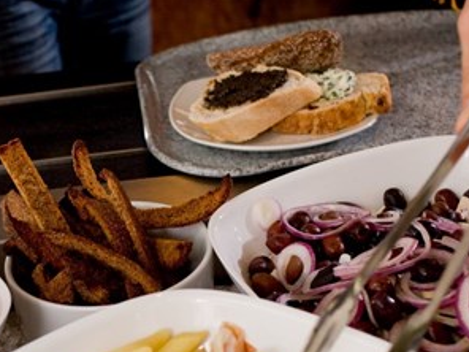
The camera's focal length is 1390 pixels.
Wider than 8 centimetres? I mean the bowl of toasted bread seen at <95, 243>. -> Yes
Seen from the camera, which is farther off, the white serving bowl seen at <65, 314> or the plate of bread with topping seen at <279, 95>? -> It would be the plate of bread with topping.
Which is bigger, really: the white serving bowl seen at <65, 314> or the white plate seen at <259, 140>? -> The white plate.
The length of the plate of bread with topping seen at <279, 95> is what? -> Best guess, 18.3 centimetres.
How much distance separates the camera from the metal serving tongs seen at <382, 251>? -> Depth: 76.7 centimetres.
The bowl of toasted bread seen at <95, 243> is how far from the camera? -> 93.6 centimetres, roughly.
